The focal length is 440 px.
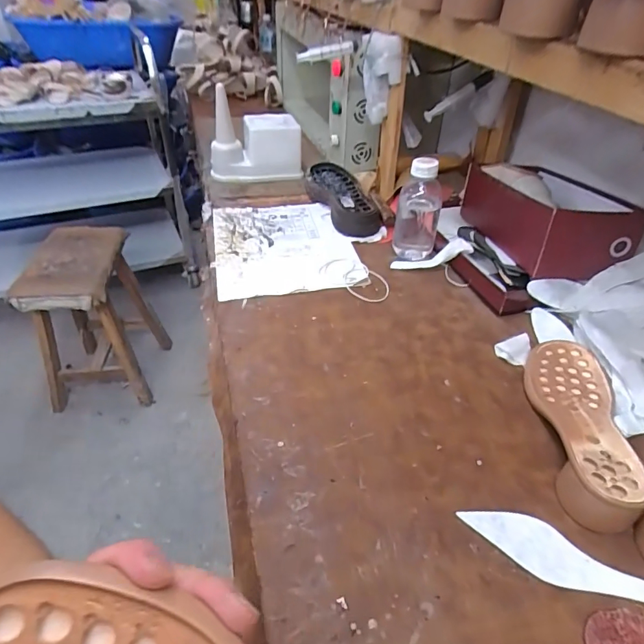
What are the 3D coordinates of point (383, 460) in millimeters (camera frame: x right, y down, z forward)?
(63, 140, 451)

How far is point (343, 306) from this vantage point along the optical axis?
2.131 ft

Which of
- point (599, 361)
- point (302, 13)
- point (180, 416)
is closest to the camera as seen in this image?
point (599, 361)

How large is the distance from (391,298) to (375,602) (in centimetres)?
40.9

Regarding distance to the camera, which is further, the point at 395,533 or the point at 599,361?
the point at 599,361

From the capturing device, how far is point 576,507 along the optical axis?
0.41 metres

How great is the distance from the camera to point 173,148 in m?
2.01

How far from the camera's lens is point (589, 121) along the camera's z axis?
2.200ft

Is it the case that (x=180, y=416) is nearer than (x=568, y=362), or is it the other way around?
(x=568, y=362)

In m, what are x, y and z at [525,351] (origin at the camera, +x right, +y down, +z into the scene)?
(0.259, 0.037, 0.565)

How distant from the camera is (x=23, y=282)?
42.67 inches

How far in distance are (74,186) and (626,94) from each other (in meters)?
1.67

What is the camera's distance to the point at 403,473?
0.44 metres

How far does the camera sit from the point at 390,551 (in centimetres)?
38.4

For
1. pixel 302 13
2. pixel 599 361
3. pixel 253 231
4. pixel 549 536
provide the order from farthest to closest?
pixel 302 13 → pixel 253 231 → pixel 599 361 → pixel 549 536

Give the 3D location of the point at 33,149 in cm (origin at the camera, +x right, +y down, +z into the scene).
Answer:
(-120.7, -72.2, 185.9)

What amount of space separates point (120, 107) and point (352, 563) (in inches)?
58.07

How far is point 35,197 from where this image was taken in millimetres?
1589

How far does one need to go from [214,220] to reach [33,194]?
1.19 m

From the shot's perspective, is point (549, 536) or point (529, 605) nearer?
point (529, 605)

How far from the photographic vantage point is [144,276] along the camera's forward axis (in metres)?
1.85

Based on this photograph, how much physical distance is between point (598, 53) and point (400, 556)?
44.7 cm

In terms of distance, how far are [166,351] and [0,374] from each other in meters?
0.60
